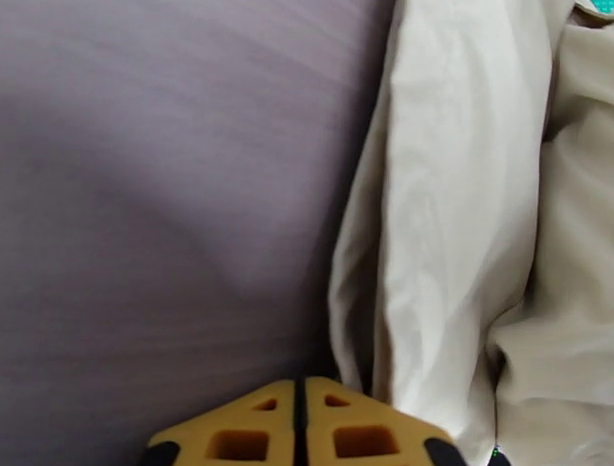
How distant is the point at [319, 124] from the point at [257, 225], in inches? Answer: 0.9 in
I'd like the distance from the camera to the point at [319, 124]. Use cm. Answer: 7.9 cm
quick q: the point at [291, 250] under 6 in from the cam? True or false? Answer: true
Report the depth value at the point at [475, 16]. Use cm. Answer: 9.8 cm
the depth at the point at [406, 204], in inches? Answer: 3.5 in
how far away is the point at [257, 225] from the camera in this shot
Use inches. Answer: 2.9 in
